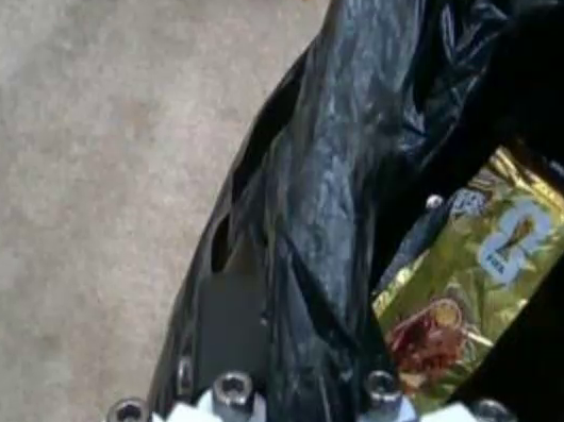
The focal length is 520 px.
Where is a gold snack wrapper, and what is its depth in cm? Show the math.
Position in the image: (447, 307)
Opposite edges: (425, 252), (513, 319)
Size in pixels = sqrt((513 - 425)**2 + (319 - 252)**2) = 111 px
True size ~ 4.6 cm
Distance = focal length * true size / size in pixels = 520 * 4.6 / 111 = 21.5 cm
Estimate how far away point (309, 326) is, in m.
0.100
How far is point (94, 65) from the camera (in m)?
0.697
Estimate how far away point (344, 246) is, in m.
0.106
